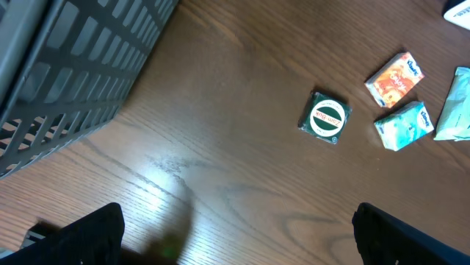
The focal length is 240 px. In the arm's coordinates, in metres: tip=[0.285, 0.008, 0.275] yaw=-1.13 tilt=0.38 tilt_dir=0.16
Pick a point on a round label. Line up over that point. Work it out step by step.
Round label: pixel (327, 115)
Spot straight below the gripper: (216, 137)
Error right in the image ≈ 0.167 m
Error up in the image ≈ 0.038 m
Image right, in the arm's axes = (cos(yaw), sin(yaw)) = (cos(-1.13), sin(-1.13)) = (0.427, -0.904)
Image up, in the arm's axes = (-sin(yaw), cos(yaw)) = (0.904, 0.427)
Move = error right × image right + error up × image up = 0.167 × (0.427, -0.904) + 0.038 × (0.904, 0.427) = (0.106, -0.135) m
New position = tip + move = (0.285, 0.008) + (0.106, -0.135) = (0.391, -0.127) m
Distance to move = √(0.106² + (-0.135)²) = 0.172 m
Lined up to begin with (within 0.02 m)? 0.172 ≥ 0.02, so no
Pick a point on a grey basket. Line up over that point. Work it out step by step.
Grey basket: pixel (92, 44)
Spot straight below the gripper: (216, 137)
Error right in the image ≈ -0.096 m
Error up in the image ≈ 0.090 m
Image right, in the arm's axes = (cos(yaw), sin(yaw)) = (cos(-1.13), sin(-1.13)) = (0.427, -0.904)
Image up, in the arm's axes = (-sin(yaw), cos(yaw)) = (0.904, 0.427)
Move = error right × image right + error up × image up = -0.096 × (0.427, -0.904) + 0.090 × (0.904, 0.427) = (0.040, 0.125) m
New position = tip + move = (0.285, 0.008) + (0.040, 0.125) = (0.325, 0.133) m
Distance to move = √(0.040² + 0.125²) = 0.131 m
Lined up to begin with (within 0.02 m)? 0.131 ≥ 0.02, so no
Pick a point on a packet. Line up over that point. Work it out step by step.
Packet: pixel (407, 125)
Spot straight below the gripper: (216, 137)
Error right in the image ≈ 0.295 m
Error up in the image ≈ 0.025 m
Image right, in the arm's axes = (cos(yaw), sin(yaw)) = (cos(-1.13), sin(-1.13)) = (0.427, -0.904)
Image up, in the arm's axes = (-sin(yaw), cos(yaw)) = (0.904, 0.427)
Move = error right × image right + error up × image up = 0.295 × (0.427, -0.904) + 0.025 × (0.904, 0.427) = (0.149, -0.256) m
New position = tip + move = (0.285, 0.008) + (0.149, -0.256) = (0.434, -0.248) m
Distance to move = √(0.149² + (-0.256)²) = 0.296 m
Lined up to begin with (within 0.02 m)? 0.296 ≥ 0.02, so no
